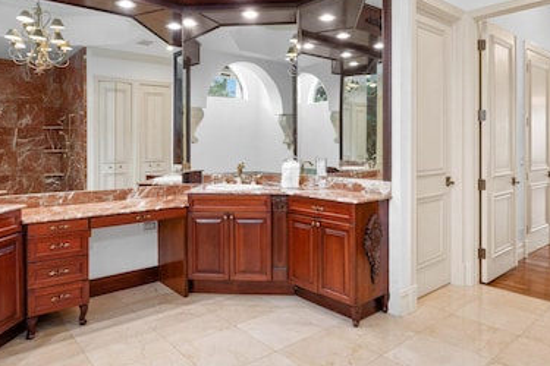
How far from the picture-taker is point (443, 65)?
11.5ft

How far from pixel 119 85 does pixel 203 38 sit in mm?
864

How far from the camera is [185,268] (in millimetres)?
3430

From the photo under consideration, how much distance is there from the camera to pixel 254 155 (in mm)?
3915

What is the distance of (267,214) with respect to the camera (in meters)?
3.36

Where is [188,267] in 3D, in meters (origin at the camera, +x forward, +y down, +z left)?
(3.46, 0.68, 0.71)

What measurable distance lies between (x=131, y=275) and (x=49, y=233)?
105 centimetres

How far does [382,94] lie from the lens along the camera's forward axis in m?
3.09

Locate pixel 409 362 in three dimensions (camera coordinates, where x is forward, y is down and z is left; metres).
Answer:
(2.50, 1.03, -0.78)

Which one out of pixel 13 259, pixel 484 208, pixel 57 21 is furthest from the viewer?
pixel 484 208

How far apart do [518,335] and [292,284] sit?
5.32 ft

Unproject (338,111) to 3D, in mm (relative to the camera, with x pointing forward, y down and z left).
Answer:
(3510, -616, -537)

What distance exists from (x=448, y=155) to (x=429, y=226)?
64 centimetres

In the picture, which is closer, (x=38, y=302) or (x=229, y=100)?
(x=38, y=302)

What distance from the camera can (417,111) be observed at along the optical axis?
10.5ft

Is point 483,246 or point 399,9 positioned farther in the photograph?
point 483,246

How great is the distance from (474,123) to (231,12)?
7.79ft

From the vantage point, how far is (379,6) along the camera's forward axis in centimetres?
305

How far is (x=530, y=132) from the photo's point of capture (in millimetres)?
4611

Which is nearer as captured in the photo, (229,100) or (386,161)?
(386,161)

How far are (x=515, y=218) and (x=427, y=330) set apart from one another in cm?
212

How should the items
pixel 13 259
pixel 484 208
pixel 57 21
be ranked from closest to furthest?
pixel 13 259 → pixel 57 21 → pixel 484 208

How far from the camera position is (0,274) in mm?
2519
